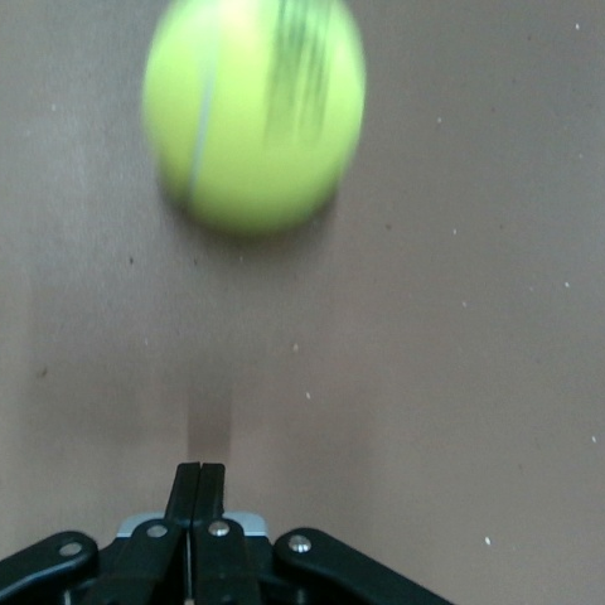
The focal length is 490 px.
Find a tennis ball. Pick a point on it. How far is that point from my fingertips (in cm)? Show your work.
Where the fingertips would meet: pixel (201, 492), depth: about 16.4 cm
Tennis ball: pixel (255, 82), depth: about 14.1 cm
Ahead = object depth - fingertip depth = 14.1 - 16.4 = -2.3 cm
Right of the fingertips: about 1.7 cm
Down from the fingertips: about -12.8 cm
Distance = sqrt(ahead^2 + right^2 + down^2) = sqrt((-2.3)^2 + 1.7^2 + (-12.8)^2) = 13.1 cm
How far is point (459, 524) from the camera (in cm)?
19.2
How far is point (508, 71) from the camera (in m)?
0.207
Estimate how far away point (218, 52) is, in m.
0.140
